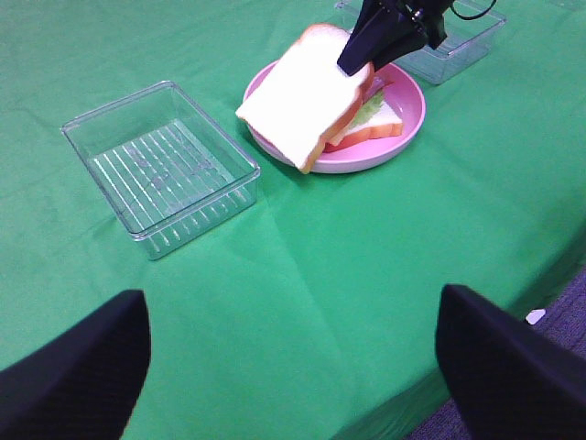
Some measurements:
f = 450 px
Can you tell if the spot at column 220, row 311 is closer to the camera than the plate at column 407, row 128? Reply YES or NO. YES
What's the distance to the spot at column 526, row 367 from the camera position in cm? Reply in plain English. The camera sees the spot at column 526, row 367 at a depth of 8.1 cm.
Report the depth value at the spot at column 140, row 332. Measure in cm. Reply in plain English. The picture puts the spot at column 140, row 332 at a depth of 11.2 cm.
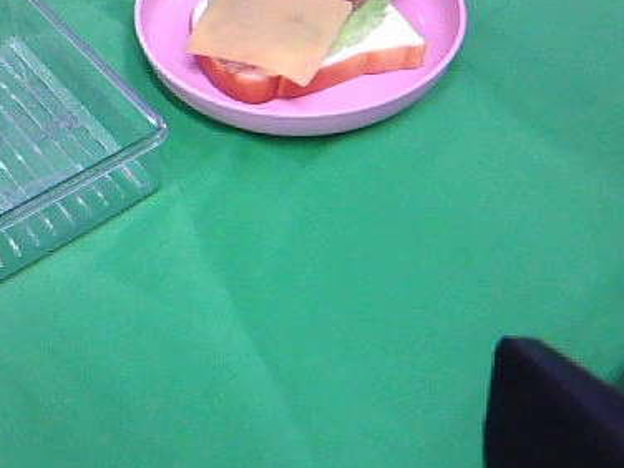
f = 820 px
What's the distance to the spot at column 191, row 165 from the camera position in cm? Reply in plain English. The camera sees the spot at column 191, row 165 at a depth of 47.3 cm.
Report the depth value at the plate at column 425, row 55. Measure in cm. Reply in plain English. The picture puts the plate at column 425, row 55 at a depth of 51.9 cm.
